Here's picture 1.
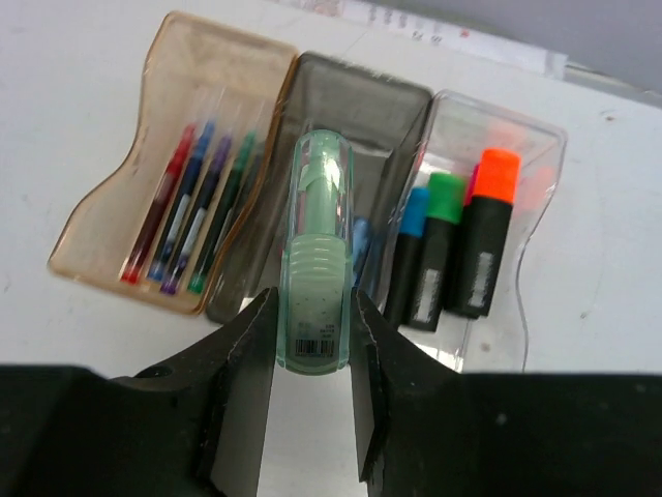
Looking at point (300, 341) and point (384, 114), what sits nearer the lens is point (300, 341).
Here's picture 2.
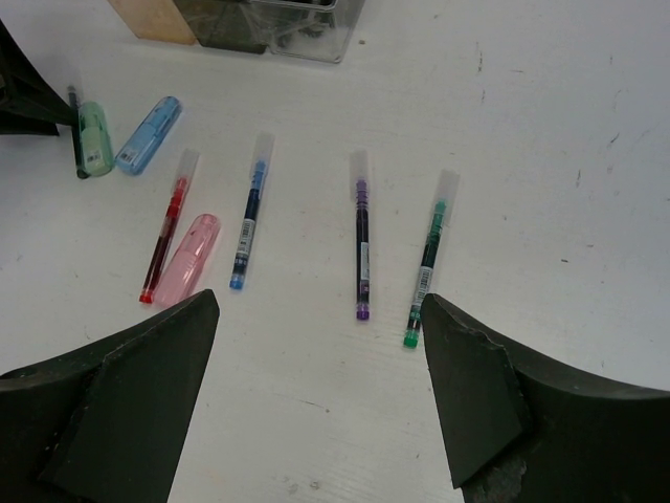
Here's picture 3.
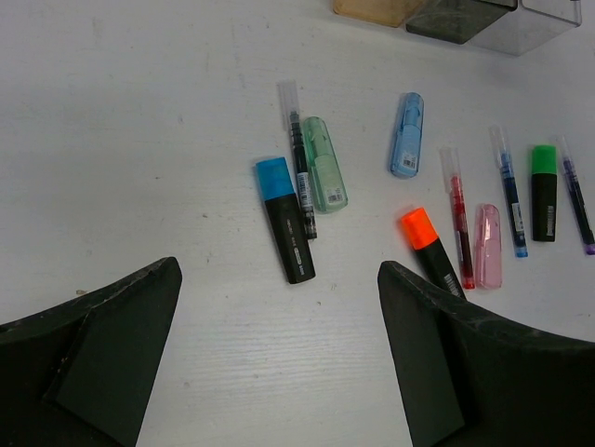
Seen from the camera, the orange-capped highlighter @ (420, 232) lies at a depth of 33 centimeters.
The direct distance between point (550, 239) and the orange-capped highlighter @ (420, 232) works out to 17 centimeters.
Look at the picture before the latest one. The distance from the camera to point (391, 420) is 28 centimeters.
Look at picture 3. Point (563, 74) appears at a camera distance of 43 centimeters.
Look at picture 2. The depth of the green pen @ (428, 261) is 31 centimeters.
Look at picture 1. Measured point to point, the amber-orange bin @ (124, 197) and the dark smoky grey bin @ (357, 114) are 15 centimeters apart.
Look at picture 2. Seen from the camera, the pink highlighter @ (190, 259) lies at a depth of 33 centimeters.
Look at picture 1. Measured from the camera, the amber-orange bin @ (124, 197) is 24 centimeters away.
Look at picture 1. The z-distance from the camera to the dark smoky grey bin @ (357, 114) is 27 centimeters.
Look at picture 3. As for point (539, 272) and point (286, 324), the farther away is point (539, 272).
